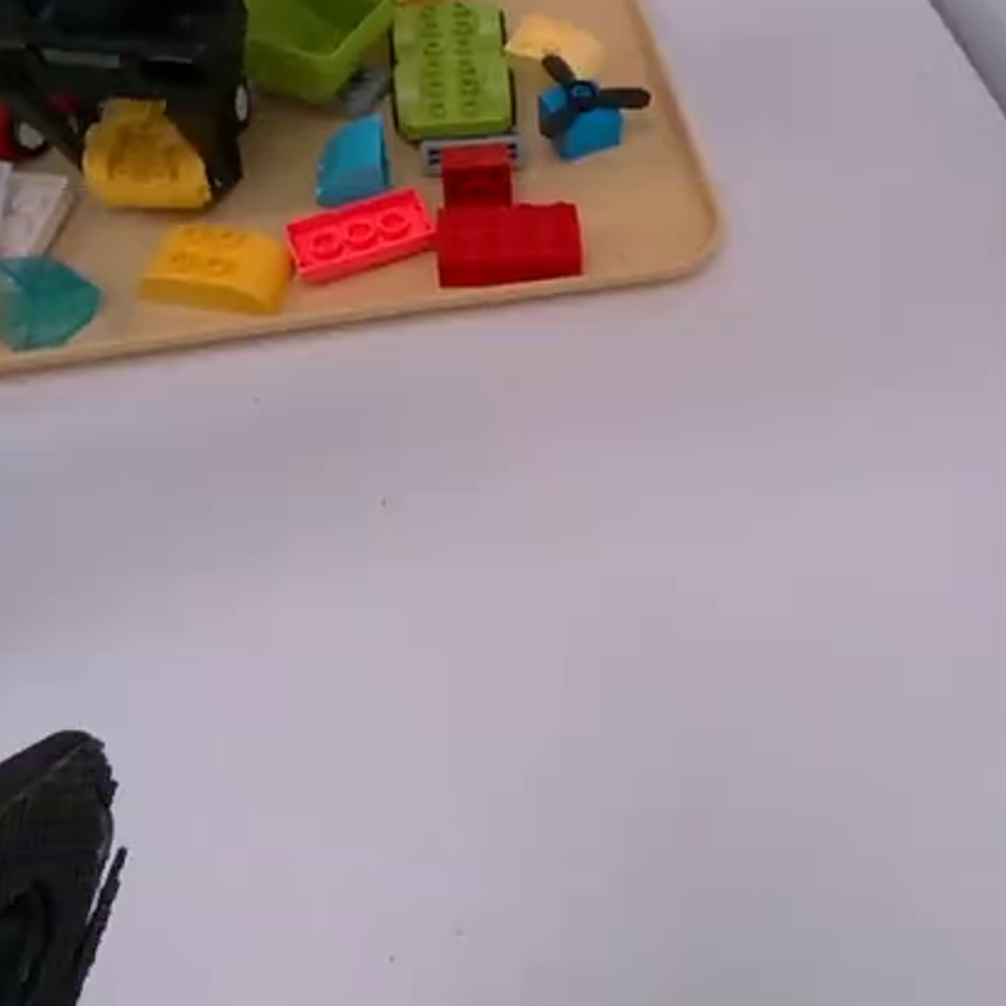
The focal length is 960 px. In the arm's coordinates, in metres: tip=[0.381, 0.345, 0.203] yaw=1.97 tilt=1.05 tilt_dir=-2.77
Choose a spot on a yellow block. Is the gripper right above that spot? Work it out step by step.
Yellow block: pixel (208, 267)
Going straight down, the gripper lands at: (551, 979)
Gap right in the image ≈ -0.148 m
Gap up in the image ≈ 0.266 m
Image right, in the arm's axes = (cos(yaw), sin(yaw)) = (cos(1.97), sin(1.97)) = (-0.389, 0.921)
Image up, in the arm's axes = (-sin(yaw), cos(yaw)) = (-0.921, -0.389)
Move = gap right × image right + gap up × image up = -0.148 × (-0.389, 0.921) + 0.266 × (-0.921, -0.389) = (-0.187, -0.240) m
Goal = tip + move = (0.381, 0.345) + (-0.187, -0.240) = (0.194, 0.105) m
Distance to move = √((-0.187)² + (-0.240)²) = 0.304 m
Lined up (within 0.02 m)? 0.304 ≥ 0.02, so no
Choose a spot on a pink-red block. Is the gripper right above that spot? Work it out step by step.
Pink-red block: pixel (338, 242)
Going straight down, the gripper lands at: (551, 979)
Gap right in the image ≈ -0.097 m
Gap up in the image ≈ 0.289 m
Image right, in the arm's axes = (cos(yaw), sin(yaw)) = (cos(1.97), sin(1.97)) = (-0.389, 0.921)
Image up, in the arm's axes = (-sin(yaw), cos(yaw)) = (-0.921, -0.389)
Move = gap right × image right + gap up × image up = -0.097 × (-0.389, 0.921) + 0.289 × (-0.921, -0.389) = (-0.228, -0.202) m
Goal = tip + move = (0.381, 0.345) + (-0.228, -0.202) = (0.153, 0.143) m
Distance to move = √((-0.228)² + (-0.202)²) = 0.305 m
Lined up (within 0.02 m)? 0.305 ≥ 0.02, so no
